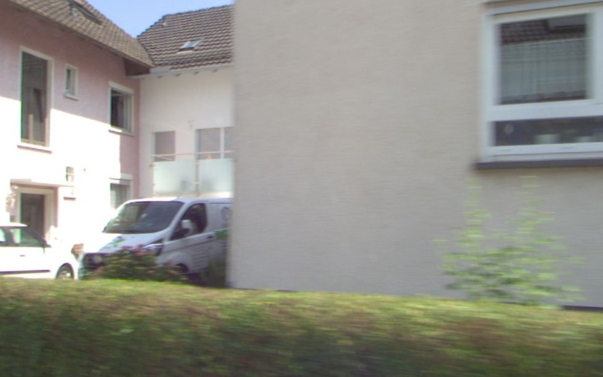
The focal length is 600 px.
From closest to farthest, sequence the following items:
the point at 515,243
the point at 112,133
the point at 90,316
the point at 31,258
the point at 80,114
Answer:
the point at 515,243 < the point at 90,316 < the point at 31,258 < the point at 80,114 < the point at 112,133

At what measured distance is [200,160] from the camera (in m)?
15.9

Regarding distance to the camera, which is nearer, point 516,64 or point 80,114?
point 516,64

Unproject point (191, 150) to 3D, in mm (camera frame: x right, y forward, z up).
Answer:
(-3472, 18774, 1120)

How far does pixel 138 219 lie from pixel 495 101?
9.32 metres

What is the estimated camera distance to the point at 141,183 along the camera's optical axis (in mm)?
19393

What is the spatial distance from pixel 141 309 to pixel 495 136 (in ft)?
10.3

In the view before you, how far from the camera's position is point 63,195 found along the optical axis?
52.1 feet

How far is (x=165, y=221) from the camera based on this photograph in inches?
500

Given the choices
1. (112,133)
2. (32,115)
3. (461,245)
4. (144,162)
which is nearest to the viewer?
(461,245)

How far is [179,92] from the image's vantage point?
1906cm

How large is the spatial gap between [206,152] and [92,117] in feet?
11.4

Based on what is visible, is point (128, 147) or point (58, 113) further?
point (128, 147)

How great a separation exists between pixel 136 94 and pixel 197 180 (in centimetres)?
514

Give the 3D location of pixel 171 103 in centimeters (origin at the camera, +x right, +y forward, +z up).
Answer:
(-412, 1911, 256)

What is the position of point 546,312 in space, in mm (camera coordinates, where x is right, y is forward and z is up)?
(1564, 3885, -762)

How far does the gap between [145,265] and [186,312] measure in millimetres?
4189

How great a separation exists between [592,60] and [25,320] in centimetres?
493

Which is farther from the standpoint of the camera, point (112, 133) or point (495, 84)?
point (112, 133)

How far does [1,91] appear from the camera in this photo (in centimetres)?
1402

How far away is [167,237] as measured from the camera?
11.1 metres

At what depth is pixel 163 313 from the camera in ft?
13.3

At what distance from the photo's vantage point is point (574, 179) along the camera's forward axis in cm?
479
